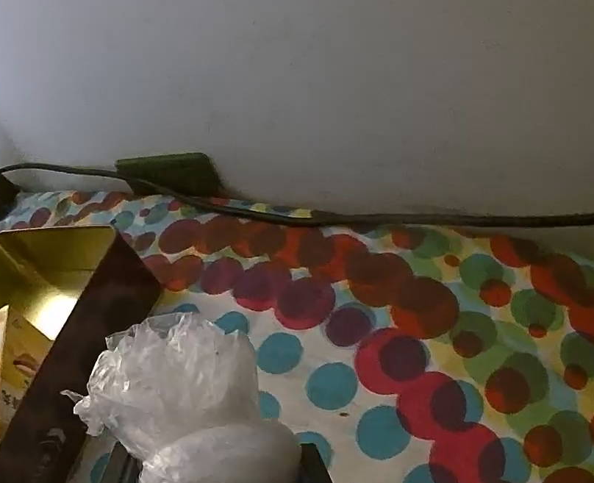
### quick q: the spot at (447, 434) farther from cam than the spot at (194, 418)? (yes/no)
Yes.

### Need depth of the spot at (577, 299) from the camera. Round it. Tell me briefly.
Its depth is about 19 cm.

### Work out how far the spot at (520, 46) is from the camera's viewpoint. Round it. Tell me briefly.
Close to 17 cm.

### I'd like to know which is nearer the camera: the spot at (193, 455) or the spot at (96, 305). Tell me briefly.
The spot at (193, 455) is nearer.

